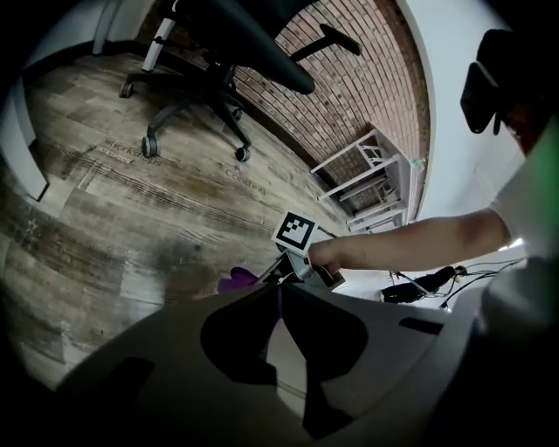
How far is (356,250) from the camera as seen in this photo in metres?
0.202

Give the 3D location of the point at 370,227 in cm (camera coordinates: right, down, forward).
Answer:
(225.4, 22.2, 286.0)

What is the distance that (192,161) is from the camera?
1.301ft

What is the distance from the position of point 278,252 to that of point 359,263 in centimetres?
36.0

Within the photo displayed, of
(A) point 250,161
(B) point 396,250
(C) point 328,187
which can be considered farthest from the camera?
(C) point 328,187

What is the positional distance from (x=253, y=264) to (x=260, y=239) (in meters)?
0.101

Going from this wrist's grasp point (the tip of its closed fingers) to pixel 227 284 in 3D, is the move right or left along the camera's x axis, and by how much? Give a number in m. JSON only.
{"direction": "left", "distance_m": 0.111}

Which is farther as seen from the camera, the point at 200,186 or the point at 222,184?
the point at 222,184

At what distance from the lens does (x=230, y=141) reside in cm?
58.0

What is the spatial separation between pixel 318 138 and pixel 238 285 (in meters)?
1.266

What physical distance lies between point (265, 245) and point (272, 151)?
26.98 inches

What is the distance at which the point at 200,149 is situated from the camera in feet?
1.432

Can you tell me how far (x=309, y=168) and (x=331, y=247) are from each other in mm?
1274

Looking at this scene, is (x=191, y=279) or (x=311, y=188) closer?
(x=191, y=279)

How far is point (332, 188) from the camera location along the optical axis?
1639 mm

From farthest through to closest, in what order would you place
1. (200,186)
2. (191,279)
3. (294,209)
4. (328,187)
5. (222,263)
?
(328,187)
(294,209)
(200,186)
(222,263)
(191,279)

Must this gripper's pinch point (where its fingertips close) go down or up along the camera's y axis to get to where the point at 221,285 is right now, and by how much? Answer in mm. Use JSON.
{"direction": "down", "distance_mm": 85}

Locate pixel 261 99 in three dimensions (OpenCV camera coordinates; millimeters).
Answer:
(-126, -862, 763)

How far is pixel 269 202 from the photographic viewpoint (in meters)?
0.613

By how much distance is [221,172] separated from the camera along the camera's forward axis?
475mm

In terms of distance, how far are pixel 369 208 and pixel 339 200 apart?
0.809m

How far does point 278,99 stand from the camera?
30.17 inches

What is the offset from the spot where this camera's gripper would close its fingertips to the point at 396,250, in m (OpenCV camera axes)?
(0.182, -0.002, 0.058)

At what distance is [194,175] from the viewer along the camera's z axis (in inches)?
15.15

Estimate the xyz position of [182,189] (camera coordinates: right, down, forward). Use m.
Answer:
(-0.291, -0.089, 0.340)

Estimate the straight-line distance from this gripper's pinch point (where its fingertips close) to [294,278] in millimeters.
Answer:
115
